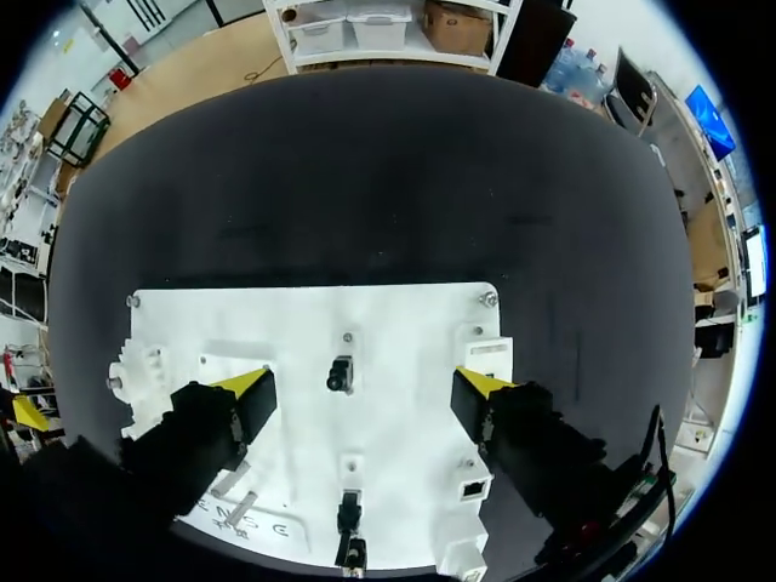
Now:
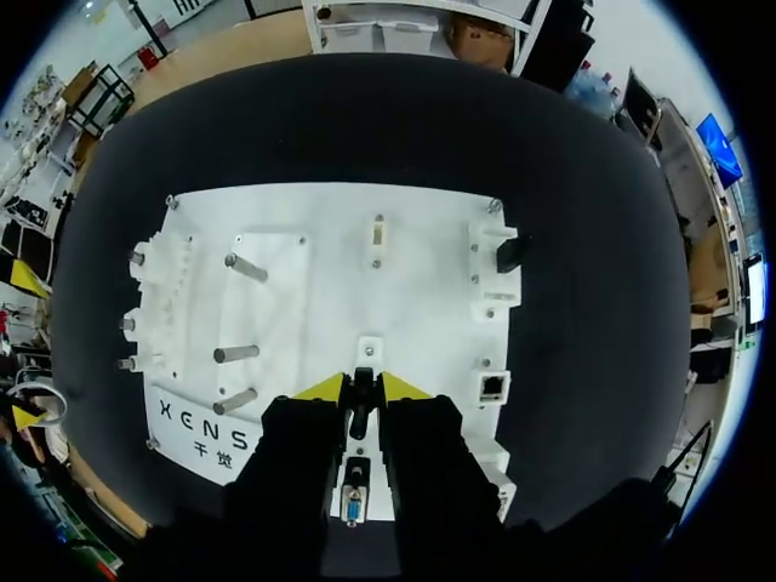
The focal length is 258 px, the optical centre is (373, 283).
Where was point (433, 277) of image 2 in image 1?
[413, 392]
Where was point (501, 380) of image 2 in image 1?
[482, 483]
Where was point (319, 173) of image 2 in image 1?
[276, 270]
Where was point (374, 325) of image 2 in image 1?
[354, 443]
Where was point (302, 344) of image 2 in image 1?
[289, 458]
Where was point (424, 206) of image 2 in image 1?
[400, 309]
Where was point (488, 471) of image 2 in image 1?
[468, 549]
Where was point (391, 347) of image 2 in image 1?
[372, 461]
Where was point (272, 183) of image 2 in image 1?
[228, 283]
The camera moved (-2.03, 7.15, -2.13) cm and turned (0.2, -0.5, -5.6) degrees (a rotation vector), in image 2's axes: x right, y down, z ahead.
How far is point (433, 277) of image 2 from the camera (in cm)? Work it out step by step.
Same point in image 1: (413, 392)
Lens distortion: too large to triangulate
Estimated depth ≈ 16.3 cm
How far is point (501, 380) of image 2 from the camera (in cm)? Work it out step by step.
Same point in image 1: (482, 483)
Lens distortion: too large to triangulate
Estimated depth ≈ 13.6 cm
